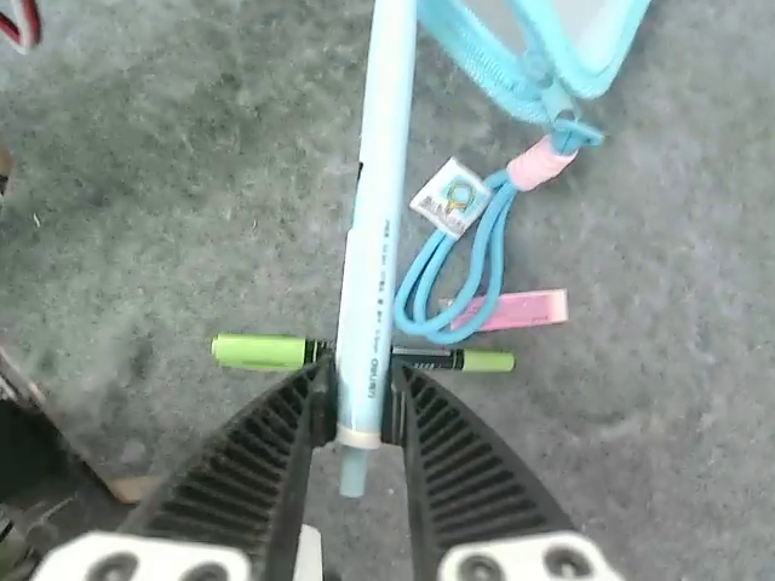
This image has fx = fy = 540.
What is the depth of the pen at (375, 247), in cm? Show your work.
Real size ~ 1.2 cm
Edges: (347, 245), (396, 249)
Apparent size = sqrt((396 - 347)**2 + (249 - 245)**2) = 49 px
Depth = focal length * real size / apparent size = 540 * 1.2 / 49 = 13.2 cm
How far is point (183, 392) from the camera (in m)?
0.248
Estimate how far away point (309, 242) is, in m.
0.253
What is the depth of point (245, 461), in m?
0.095
